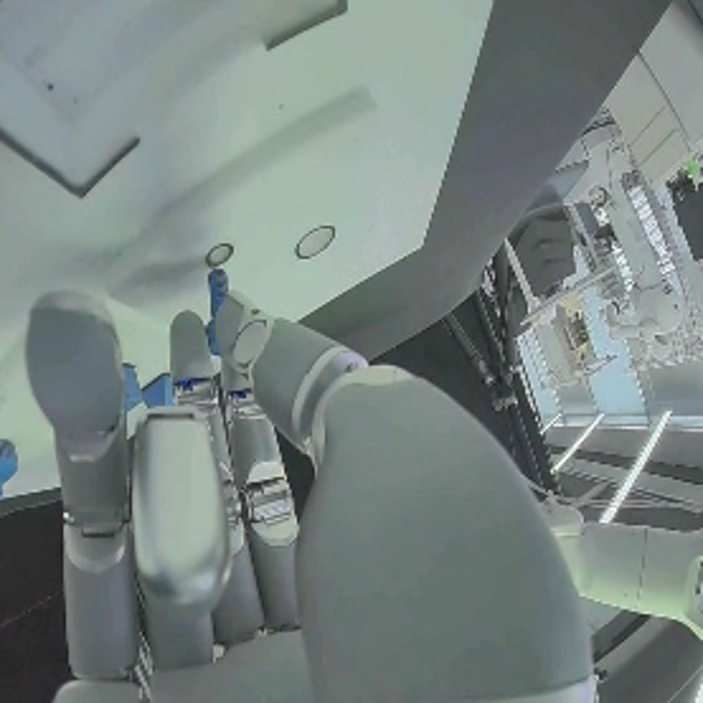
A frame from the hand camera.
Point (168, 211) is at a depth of 10.5 centimeters.
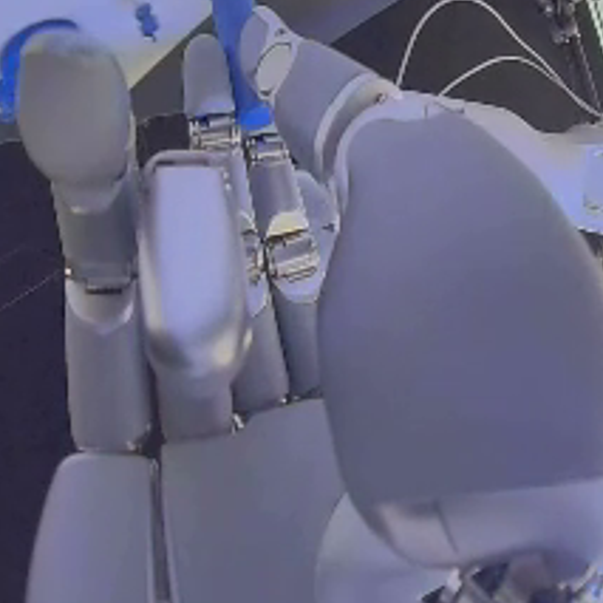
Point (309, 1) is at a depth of 42.2 centimeters.
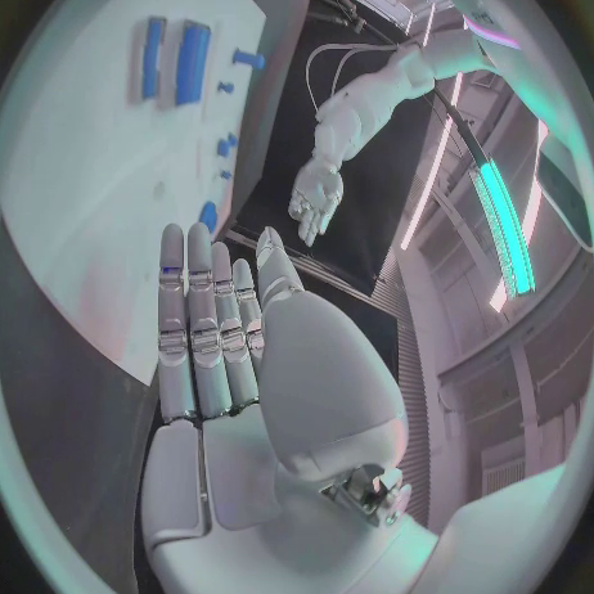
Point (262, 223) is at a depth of 102.8 centimeters.
